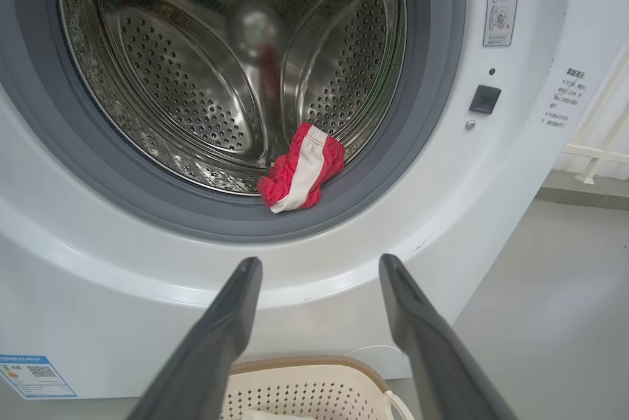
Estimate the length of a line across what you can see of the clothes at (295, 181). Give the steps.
True size ~ 10.5 cm
Edge pixels: (273, 212), (329, 135)
Apparent size = sqrt((329 - 273)**2 + (212 - 135)**2) = 95 px
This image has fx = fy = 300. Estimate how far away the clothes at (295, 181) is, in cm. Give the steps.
Depth = focal length * true size / apparent size = 300 * 10.5 / 95 = 33.2 cm
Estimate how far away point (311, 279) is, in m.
0.339
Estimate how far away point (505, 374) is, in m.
0.577
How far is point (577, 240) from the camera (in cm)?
109.3
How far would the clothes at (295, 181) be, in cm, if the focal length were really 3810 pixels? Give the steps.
Depth = focal length * true size / apparent size = 3810 * 10.5 / 95 = 421.1 cm
